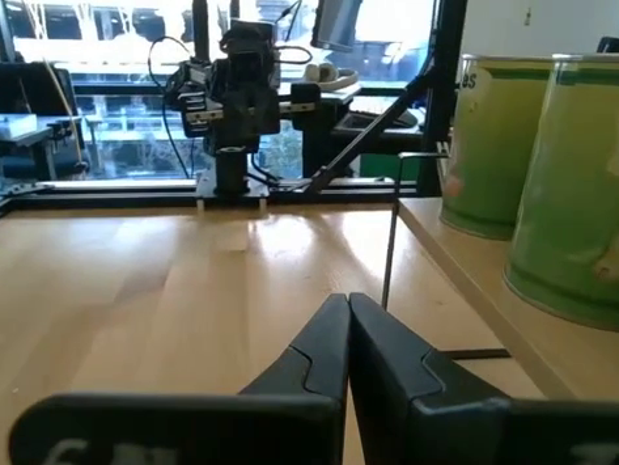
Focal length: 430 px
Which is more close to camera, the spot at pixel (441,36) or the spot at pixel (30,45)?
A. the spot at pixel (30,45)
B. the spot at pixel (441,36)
B
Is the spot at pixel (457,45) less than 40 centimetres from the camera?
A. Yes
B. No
B
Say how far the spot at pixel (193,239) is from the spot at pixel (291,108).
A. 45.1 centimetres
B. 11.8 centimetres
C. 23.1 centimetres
C
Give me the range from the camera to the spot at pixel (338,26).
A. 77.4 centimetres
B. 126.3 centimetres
B
